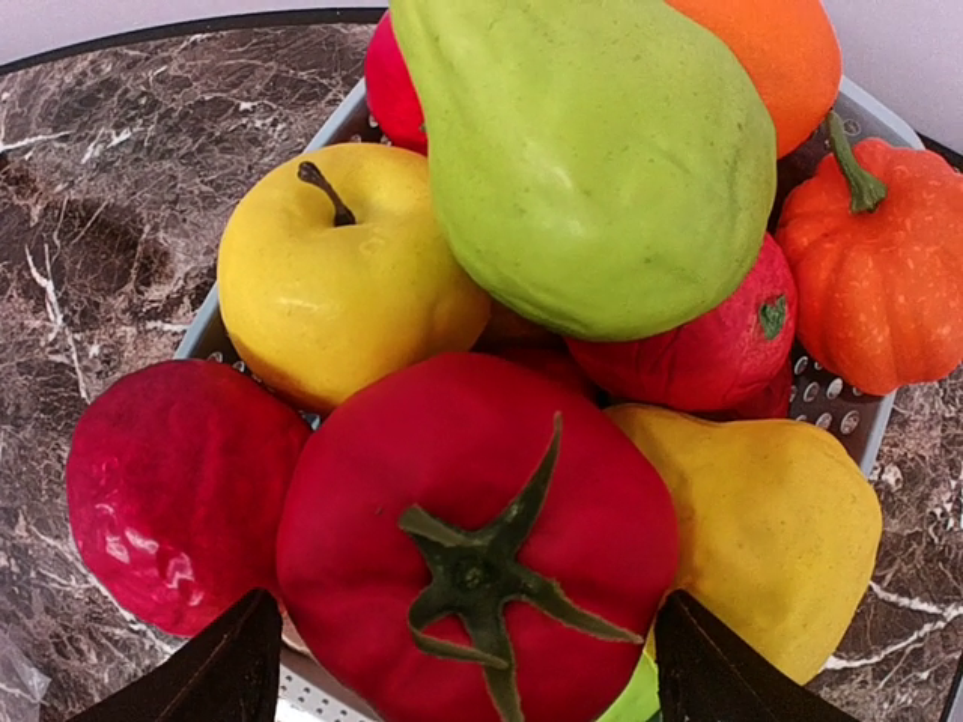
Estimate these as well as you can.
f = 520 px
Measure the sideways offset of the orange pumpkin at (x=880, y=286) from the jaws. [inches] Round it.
right: 4 in
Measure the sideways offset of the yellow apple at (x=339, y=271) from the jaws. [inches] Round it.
left: 1 in
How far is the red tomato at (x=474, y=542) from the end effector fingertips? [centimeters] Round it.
around 3 cm
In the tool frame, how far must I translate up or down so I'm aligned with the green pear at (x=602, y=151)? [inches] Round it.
up: 3 in
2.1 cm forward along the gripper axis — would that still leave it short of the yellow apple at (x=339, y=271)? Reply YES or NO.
YES
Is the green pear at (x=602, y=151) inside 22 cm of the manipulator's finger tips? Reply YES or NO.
YES
